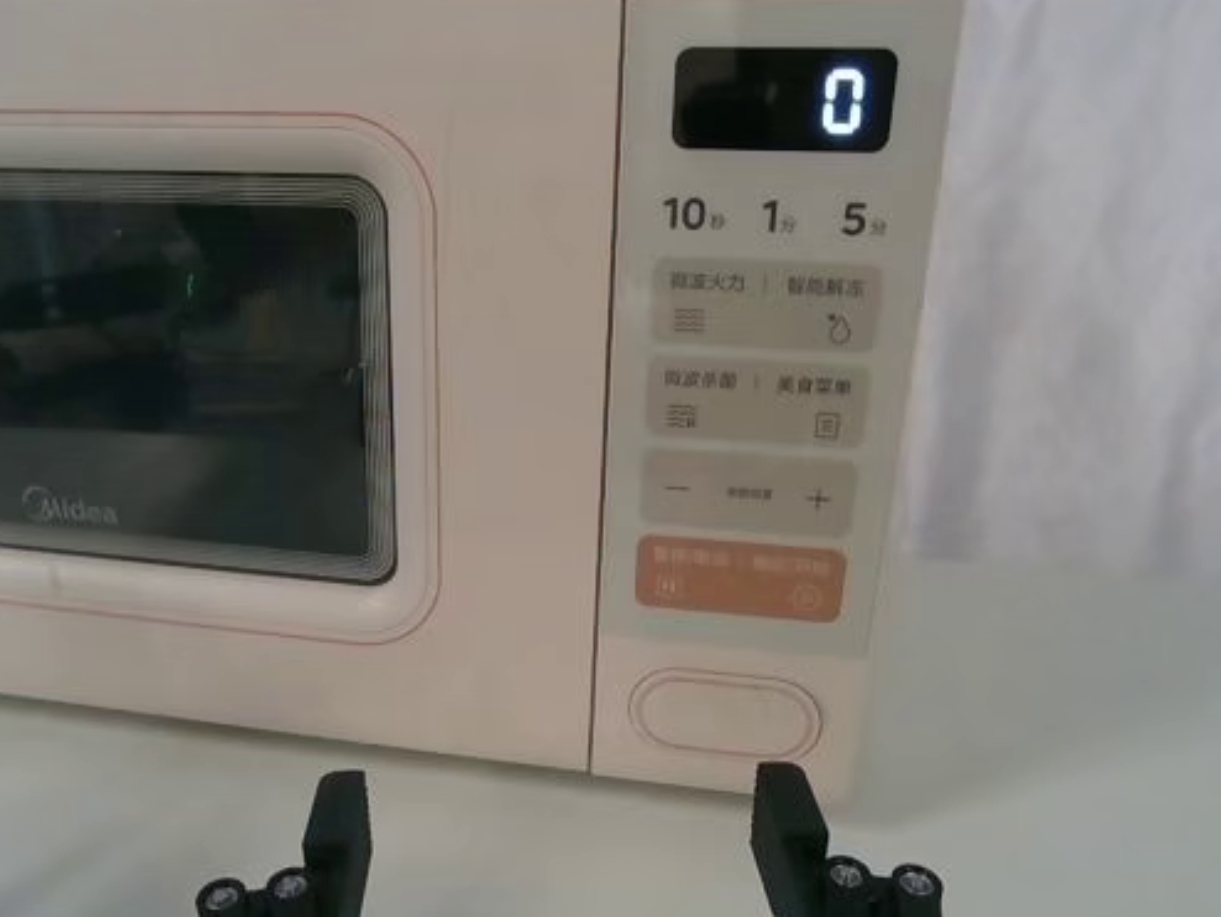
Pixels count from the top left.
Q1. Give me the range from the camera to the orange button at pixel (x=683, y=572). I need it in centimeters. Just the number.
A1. 28.1

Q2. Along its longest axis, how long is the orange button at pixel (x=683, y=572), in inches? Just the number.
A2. 2.3

